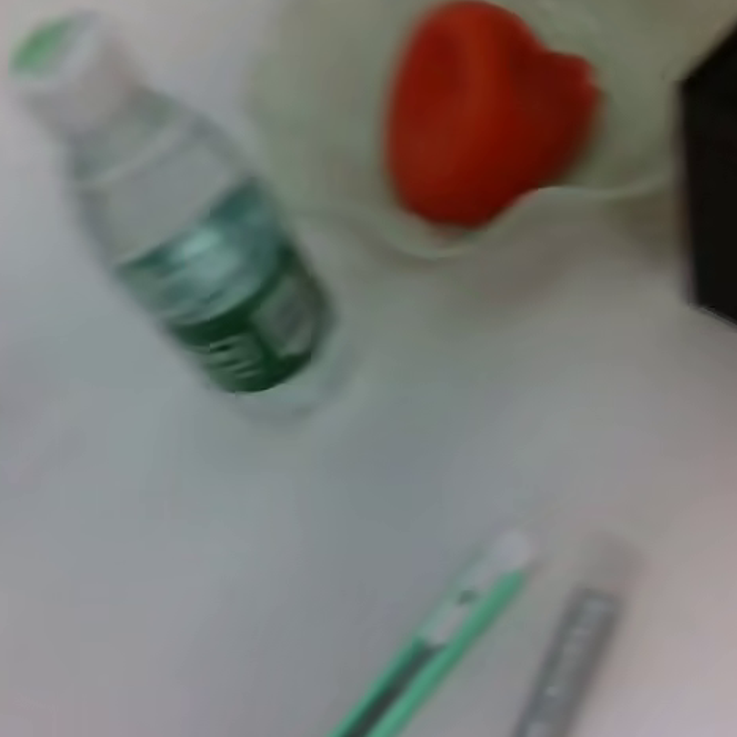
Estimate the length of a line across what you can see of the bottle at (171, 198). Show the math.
True size ≈ 5.9 cm
Edge pixels: (97, 248), (240, 153)
Size in the image = √((240 - 97)² + (248 - 153)²) = 172 px
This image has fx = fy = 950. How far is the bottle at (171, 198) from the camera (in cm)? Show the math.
Distance from the camera = focal length × true size / size in the image = 950 × 5.9 / 172 = 32.6 cm
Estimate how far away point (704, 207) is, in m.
0.296
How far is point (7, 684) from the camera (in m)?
0.372
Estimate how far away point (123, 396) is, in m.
0.424
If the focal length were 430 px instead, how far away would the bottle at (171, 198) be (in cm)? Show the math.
Distance from the camera = focal length × true size / size in the image = 430 × 5.9 / 172 = 14.8 cm
